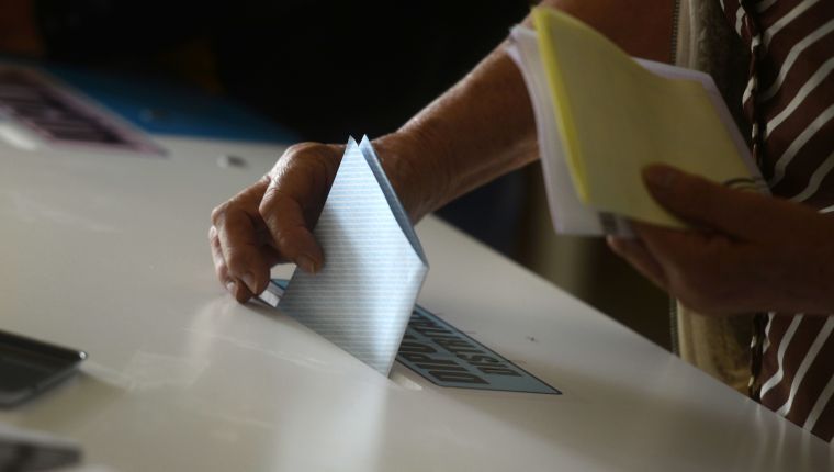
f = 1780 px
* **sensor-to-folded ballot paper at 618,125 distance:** 1.09 m
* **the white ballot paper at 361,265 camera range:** 1.24 m
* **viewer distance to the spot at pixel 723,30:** 1.41 m
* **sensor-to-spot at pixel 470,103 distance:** 1.48 m
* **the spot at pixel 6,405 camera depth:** 1.03 m
